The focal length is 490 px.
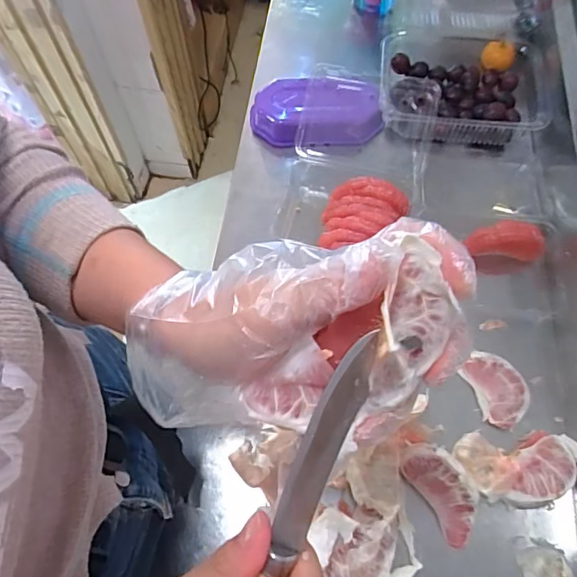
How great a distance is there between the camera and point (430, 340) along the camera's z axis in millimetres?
201

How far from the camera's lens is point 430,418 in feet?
1.794

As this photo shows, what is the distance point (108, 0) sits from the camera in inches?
42.43

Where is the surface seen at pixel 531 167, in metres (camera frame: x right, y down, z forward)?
(0.342, -0.170, 0.683)

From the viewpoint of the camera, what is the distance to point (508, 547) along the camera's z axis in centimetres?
48.2

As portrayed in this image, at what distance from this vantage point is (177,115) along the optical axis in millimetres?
1404

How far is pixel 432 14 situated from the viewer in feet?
2.353

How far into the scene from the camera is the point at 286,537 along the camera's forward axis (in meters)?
0.216

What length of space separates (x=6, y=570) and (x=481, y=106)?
74.7cm

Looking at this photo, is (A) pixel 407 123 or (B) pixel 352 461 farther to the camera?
(A) pixel 407 123

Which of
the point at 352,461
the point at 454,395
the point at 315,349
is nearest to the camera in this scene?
the point at 315,349

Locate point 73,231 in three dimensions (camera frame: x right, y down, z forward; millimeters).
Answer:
(-122, -32, 276)

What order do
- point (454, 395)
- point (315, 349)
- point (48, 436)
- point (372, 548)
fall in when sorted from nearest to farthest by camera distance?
point (315, 349) < point (48, 436) < point (372, 548) < point (454, 395)

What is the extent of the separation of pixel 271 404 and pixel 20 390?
0.105m

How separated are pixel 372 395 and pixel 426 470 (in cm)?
33.2

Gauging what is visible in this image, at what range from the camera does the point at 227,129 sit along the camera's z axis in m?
1.731

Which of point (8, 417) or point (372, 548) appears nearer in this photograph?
point (8, 417)

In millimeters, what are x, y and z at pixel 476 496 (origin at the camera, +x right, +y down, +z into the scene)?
(182, 201, 470)

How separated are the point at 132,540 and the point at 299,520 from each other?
21.6cm

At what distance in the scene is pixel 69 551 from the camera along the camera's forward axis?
0.264 m

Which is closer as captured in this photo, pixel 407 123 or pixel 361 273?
pixel 361 273

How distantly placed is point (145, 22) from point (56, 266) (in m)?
1.081

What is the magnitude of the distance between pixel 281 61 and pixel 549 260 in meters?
0.511
